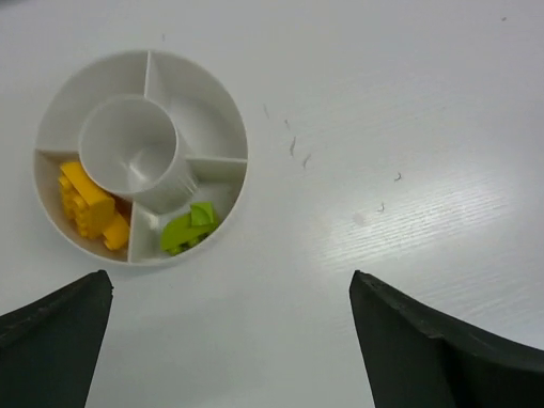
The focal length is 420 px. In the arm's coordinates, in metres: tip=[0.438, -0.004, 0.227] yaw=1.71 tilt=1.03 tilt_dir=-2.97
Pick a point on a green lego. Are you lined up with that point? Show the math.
Green lego: pixel (195, 225)
Going straight down, the gripper lands at: (252, 290)
Offset right in the picture ~ -0.038 m
Offset up in the picture ~ 0.046 m
Picture right, in the arm's axes = (cos(yaw), sin(yaw)) = (cos(1.71), sin(1.71)) = (-0.139, 0.990)
Picture up, in the arm's axes = (-sin(yaw), cos(yaw)) = (-0.990, -0.139)
Move = offset right * picture right + offset up * picture up = -0.038 * (-0.139, 0.990) + 0.046 * (-0.990, -0.139) = (-0.040, -0.044) m
Target = tip + move = (0.438, -0.004) + (-0.040, -0.044) = (0.398, -0.048) m
Length of the move = sqrt((-0.040)**2 + (-0.044)**2) = 0.059 m
Lined up (within 0.02 m)? 0.059 >= 0.02, so no
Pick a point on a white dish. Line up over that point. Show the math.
White dish: pixel (164, 81)
Going straight down, the gripper lands at: (252, 290)
Offset right in the picture ~ -0.061 m
Offset up in the picture ~ 0.155 m
Picture right, in the arm's axes = (cos(yaw), sin(yaw)) = (cos(1.71), sin(1.71)) = (-0.139, 0.990)
Picture up, in the arm's axes = (-sin(yaw), cos(yaw)) = (-0.990, -0.139)
Move = offset right * picture right + offset up * picture up = -0.061 * (-0.139, 0.990) + 0.155 * (-0.990, -0.139) = (-0.145, -0.082) m
Target = tip + move = (0.438, -0.004) + (-0.145, -0.082) = (0.293, -0.086) m
Length of the move = sqrt((-0.145)**2 + (-0.082)**2) = 0.167 m
Lined up before moving (within 0.02 m)? 0.167 >= 0.02, so no
